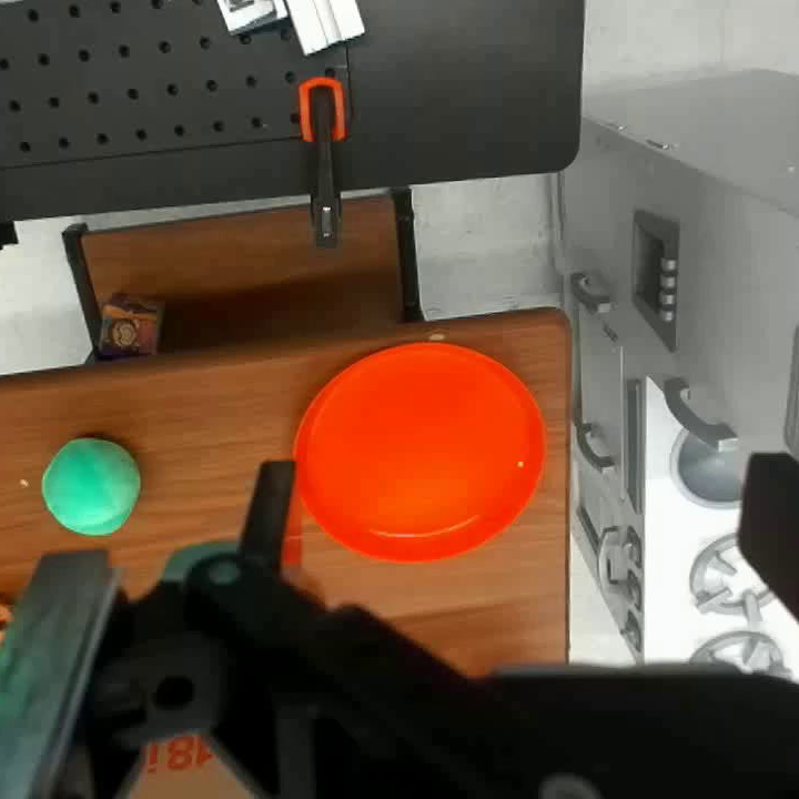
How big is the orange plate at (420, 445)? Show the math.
True size ≈ 18.3 cm
Edge pixels: (295, 452), (544, 452)
Size in the image = 544 - 295 = 249 px
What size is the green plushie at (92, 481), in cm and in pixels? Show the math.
True size ≈ 6.3 cm
Edge pixels: (70, 528), (112, 443)
Size in the image = √((112 - 70)² + (528 - 443)²) = 95 px
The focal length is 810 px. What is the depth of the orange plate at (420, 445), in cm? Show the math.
Depth = focal length × true size / size in the image = 810 × 18.3 / 249 = 59.5 cm
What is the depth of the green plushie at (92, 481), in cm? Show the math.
Depth = focal length × true size / size in the image = 810 × 6.3 / 95 = 53.7 cm
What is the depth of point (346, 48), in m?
0.502
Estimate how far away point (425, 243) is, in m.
1.301
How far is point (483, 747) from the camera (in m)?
0.074
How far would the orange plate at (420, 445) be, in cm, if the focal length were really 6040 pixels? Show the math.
Depth = focal length × true size / size in the image = 6040 × 18.3 / 249 = 443.9 cm
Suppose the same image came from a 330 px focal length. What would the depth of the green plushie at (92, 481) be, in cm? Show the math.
Depth = focal length × true size / size in the image = 330 × 6.3 / 95 = 21.9 cm
